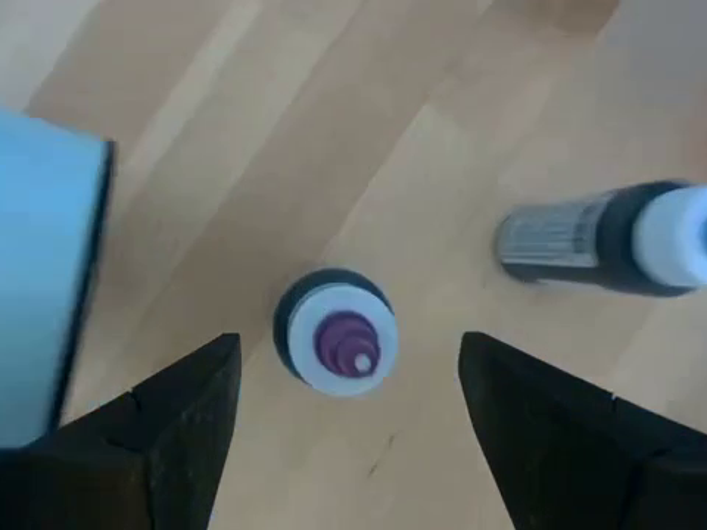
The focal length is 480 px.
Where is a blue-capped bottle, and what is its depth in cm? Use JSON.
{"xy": [657, 237], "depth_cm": 12.9}
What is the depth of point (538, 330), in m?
0.214
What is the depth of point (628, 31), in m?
0.214
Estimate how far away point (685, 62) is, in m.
0.215
